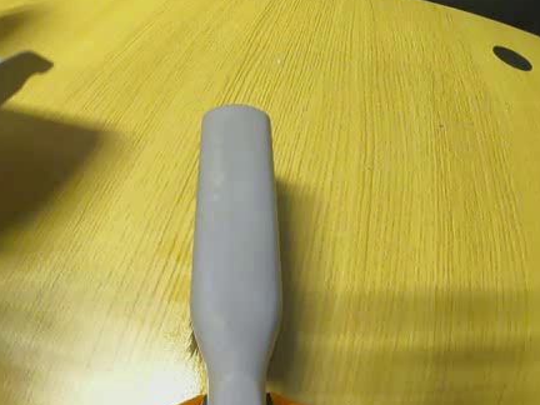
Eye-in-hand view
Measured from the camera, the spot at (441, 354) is 0.164 m away.
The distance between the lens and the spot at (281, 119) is 0.251 m.
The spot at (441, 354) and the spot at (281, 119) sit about 0.180 m from each other.
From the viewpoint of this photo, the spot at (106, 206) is 0.204 m away.
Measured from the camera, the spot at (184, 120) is 0.246 m away.
